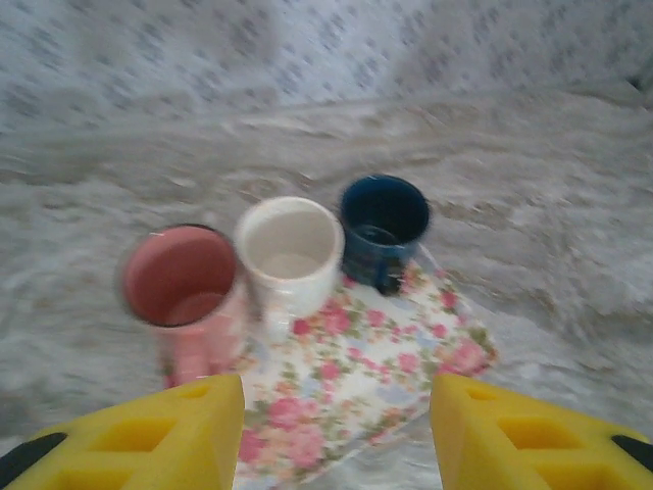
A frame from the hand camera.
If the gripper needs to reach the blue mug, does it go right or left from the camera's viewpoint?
right
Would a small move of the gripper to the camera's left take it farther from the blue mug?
yes
